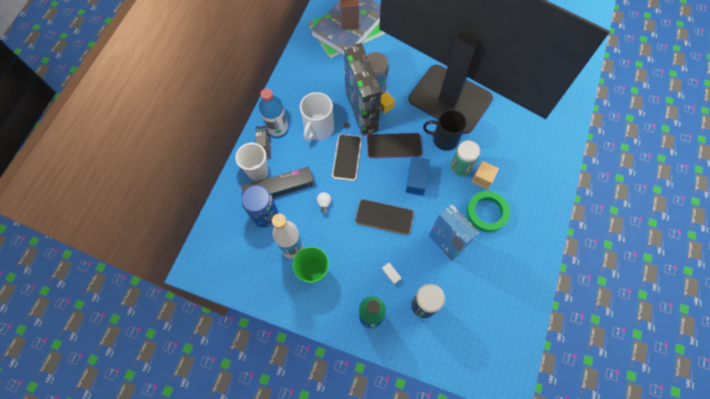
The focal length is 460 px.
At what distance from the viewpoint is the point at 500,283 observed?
119.3 centimetres

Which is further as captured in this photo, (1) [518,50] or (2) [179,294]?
(2) [179,294]

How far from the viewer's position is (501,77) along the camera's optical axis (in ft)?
3.897

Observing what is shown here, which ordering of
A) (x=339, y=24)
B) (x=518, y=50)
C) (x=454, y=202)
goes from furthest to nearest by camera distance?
(x=339, y=24) → (x=454, y=202) → (x=518, y=50)

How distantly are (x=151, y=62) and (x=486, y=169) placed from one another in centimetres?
87.1

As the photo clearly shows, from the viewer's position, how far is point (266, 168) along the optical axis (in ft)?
4.148

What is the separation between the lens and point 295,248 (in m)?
1.144

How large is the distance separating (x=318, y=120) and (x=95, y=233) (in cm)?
60.3

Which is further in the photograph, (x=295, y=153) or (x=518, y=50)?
(x=295, y=153)

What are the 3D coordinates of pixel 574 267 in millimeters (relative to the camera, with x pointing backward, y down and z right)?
(-2102, 311, 1009)

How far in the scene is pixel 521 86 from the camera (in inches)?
46.16

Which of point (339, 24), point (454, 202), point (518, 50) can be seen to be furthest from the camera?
point (339, 24)

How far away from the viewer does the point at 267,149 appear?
1.272m

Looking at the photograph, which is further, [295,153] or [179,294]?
[179,294]

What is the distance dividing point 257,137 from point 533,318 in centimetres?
87.0

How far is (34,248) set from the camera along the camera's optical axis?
2.144m

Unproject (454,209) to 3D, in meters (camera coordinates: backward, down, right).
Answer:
(-1.083, 0.023, 0.235)

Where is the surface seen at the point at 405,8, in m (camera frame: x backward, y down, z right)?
(-1.193, -0.498, 0.131)

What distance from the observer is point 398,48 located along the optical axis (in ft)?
4.812

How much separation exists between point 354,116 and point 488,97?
41.0cm

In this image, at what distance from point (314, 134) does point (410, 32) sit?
38.7 centimetres

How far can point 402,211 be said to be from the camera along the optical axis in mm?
1257

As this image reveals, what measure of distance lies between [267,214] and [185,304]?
1.110m
